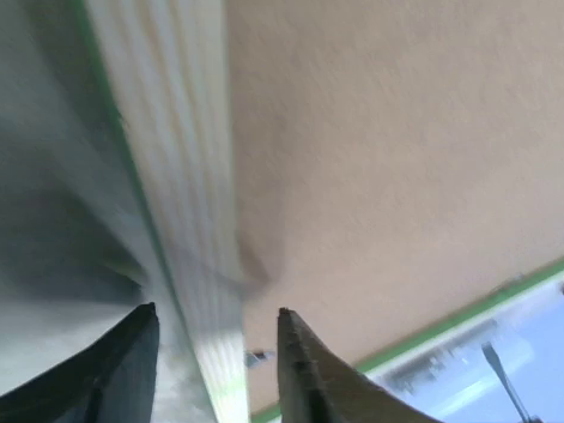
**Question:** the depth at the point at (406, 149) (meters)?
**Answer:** 0.131 metres

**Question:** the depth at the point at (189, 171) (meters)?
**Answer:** 0.090 metres

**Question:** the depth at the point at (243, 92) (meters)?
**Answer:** 0.089 metres

